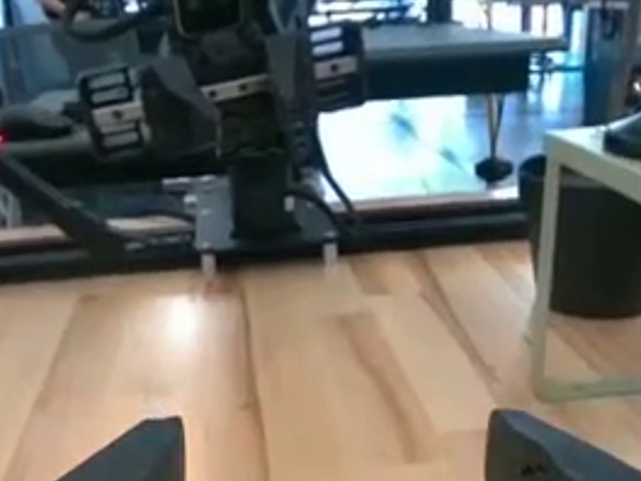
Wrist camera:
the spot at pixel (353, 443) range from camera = 41.9 cm
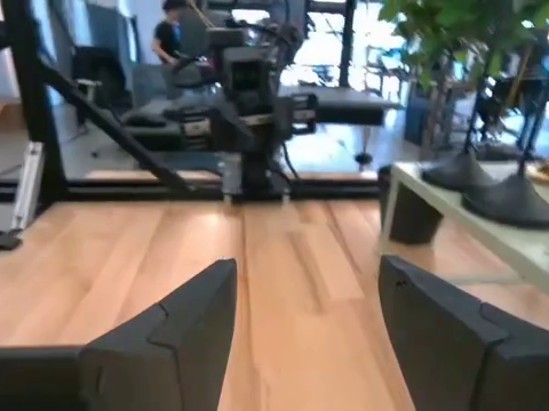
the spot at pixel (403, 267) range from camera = 9.4 cm
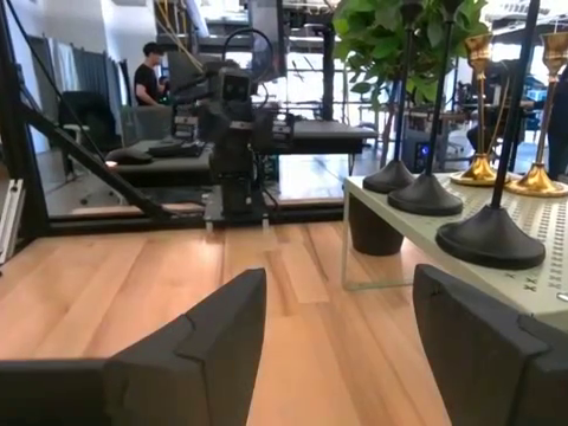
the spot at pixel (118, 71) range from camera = 516.9 cm
